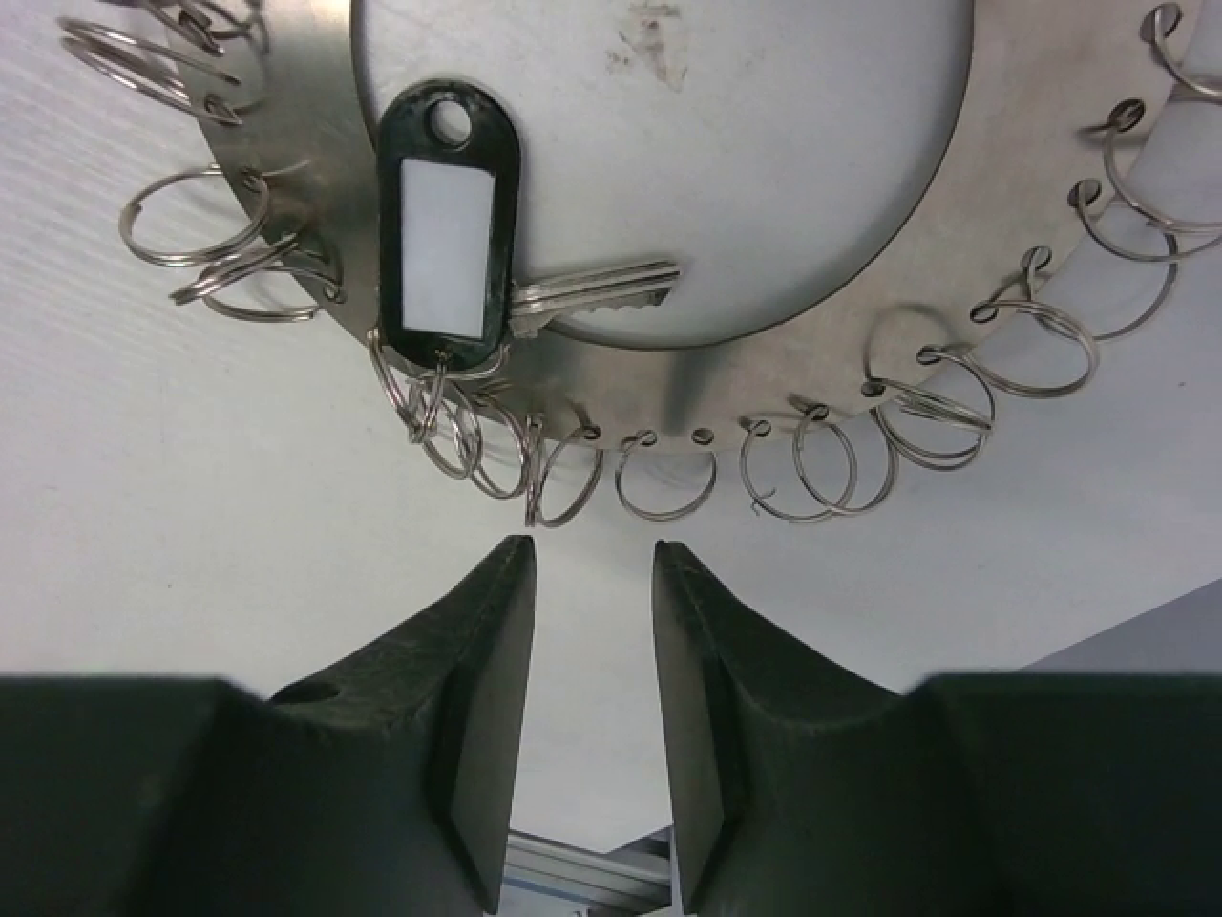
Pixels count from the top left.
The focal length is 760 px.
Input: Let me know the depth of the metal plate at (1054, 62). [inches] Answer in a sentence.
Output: Measured from the camera, the metal plate at (1054, 62) is 3.9 inches away.
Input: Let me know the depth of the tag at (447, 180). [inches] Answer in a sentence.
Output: Measured from the camera, the tag at (447, 180) is 4.6 inches away.
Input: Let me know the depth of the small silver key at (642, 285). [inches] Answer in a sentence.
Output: Measured from the camera, the small silver key at (642, 285) is 5.1 inches away.
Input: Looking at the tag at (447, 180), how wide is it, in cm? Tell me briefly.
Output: The tag at (447, 180) is roughly 2.2 centimeters across.
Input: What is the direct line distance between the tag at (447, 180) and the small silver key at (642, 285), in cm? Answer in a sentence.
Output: The distance of the tag at (447, 180) from the small silver key at (642, 285) is about 3.6 centimeters.
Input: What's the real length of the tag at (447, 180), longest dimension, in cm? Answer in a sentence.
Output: Measured end to end, the tag at (447, 180) is approximately 4.9 centimeters.
